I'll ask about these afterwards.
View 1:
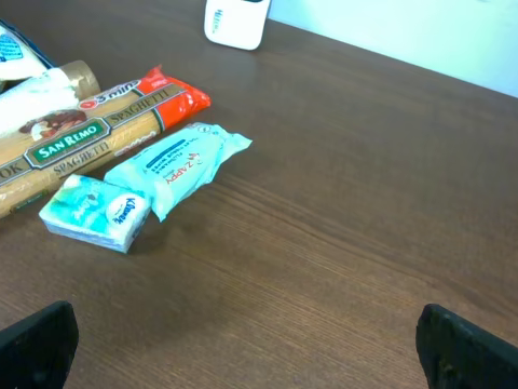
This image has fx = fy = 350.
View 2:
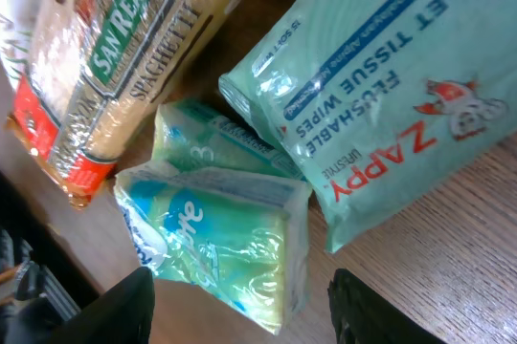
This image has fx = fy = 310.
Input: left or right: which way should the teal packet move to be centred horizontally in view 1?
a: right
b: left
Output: a
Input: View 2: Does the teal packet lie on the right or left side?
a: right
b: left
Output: a
